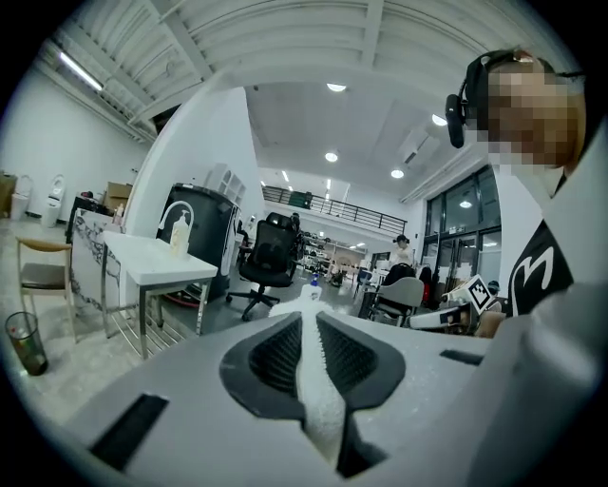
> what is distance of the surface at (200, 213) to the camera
41.0 inches
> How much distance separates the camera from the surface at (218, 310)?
44.7 inches
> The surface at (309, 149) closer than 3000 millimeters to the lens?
no
